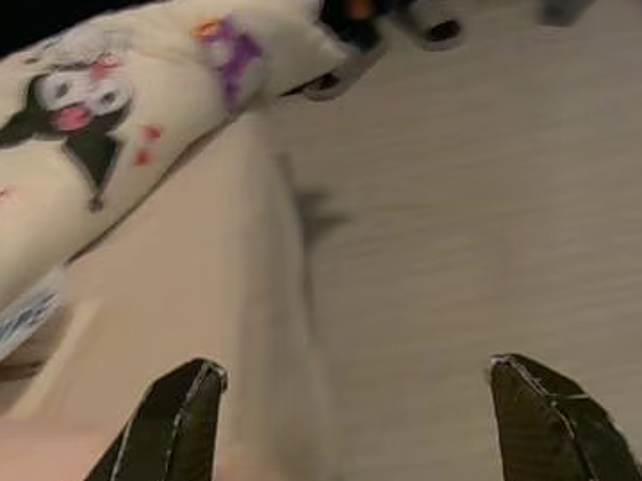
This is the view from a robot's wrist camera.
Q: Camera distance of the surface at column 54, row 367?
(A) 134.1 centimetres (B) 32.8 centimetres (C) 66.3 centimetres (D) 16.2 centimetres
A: C
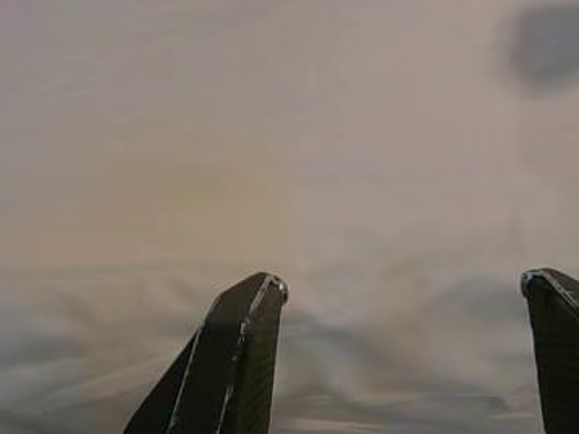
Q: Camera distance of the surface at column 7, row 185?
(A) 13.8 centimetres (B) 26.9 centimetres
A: B
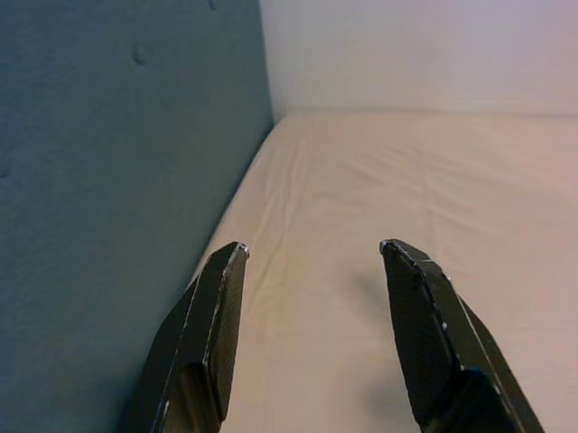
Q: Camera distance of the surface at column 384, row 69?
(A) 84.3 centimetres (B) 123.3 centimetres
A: A
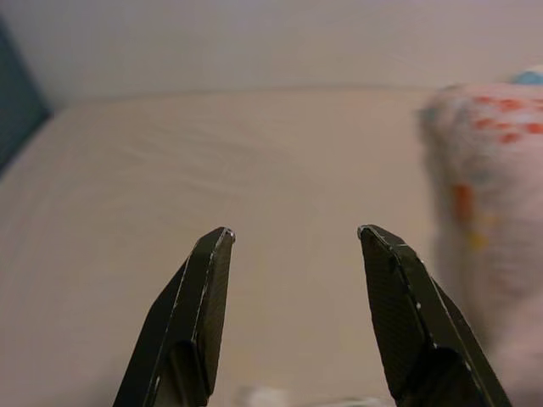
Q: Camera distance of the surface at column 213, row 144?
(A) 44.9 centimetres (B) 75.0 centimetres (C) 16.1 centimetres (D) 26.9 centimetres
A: B
